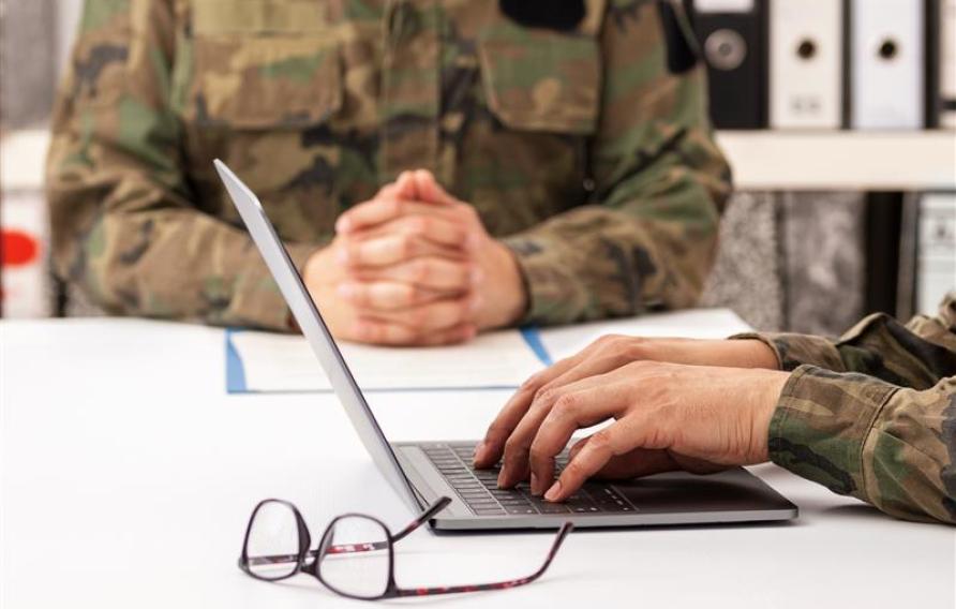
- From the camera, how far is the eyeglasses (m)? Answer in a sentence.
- From the viewpoint of this photo, the eyeglasses is 1.17m away.
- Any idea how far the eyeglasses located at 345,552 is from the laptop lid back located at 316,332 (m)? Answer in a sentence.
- A string stretched from the eyeglasses located at 345,552 to the laptop lid back located at 316,332 would measure 0.16m.
